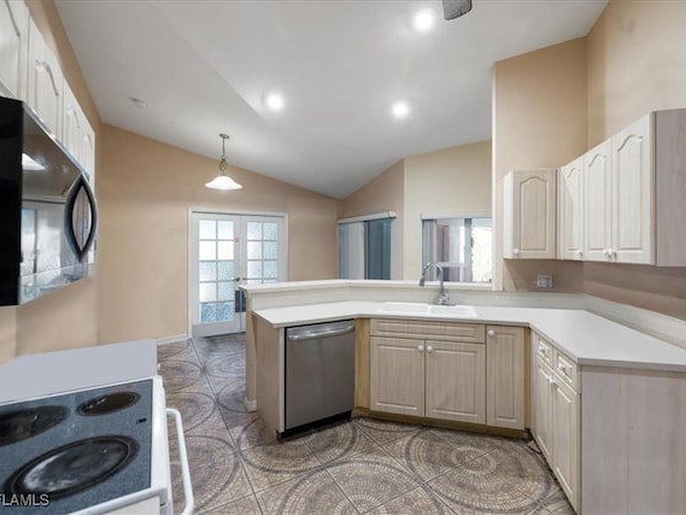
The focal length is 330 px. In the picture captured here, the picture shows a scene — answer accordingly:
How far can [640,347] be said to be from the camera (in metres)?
1.64

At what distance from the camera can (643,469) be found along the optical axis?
145 cm

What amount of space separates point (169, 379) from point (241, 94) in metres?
2.95

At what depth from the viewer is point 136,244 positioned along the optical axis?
455 cm

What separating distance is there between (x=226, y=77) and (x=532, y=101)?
2.56 m

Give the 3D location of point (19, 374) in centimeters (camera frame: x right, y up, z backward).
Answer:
(-134, -48, -139)

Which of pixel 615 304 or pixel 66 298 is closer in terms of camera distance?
pixel 615 304

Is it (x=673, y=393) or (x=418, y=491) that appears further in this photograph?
(x=418, y=491)

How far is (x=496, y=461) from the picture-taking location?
207cm

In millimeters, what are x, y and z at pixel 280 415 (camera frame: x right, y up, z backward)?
(-434, -1105, -2301)

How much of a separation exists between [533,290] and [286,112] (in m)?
2.83

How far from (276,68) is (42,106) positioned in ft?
5.64

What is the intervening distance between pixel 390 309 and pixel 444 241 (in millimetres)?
2118

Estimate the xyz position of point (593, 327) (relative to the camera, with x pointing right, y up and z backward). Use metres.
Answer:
(1.62, -0.45, -2.06)

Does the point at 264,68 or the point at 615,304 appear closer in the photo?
the point at 615,304

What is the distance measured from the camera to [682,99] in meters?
1.63

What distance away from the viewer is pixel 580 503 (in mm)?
1546

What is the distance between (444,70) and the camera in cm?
264

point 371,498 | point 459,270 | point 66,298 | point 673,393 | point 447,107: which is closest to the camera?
point 673,393

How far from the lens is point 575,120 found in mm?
2604

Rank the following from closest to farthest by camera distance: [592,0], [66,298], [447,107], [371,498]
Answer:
[371,498] → [592,0] → [66,298] → [447,107]

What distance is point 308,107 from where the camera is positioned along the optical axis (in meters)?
3.18

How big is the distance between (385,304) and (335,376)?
778 millimetres
